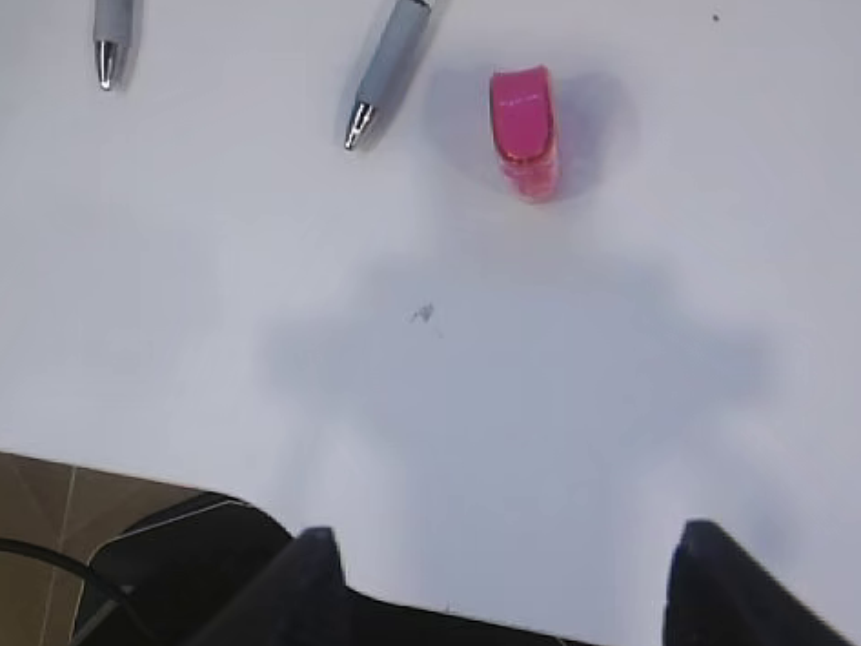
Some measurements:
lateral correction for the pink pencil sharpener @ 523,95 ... right
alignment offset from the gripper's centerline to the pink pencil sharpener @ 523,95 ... right: 0.011 m, then up: 0.034 m
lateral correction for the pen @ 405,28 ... left
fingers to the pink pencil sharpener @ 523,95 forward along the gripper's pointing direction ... 0.184 m
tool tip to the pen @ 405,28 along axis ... 0.226 m
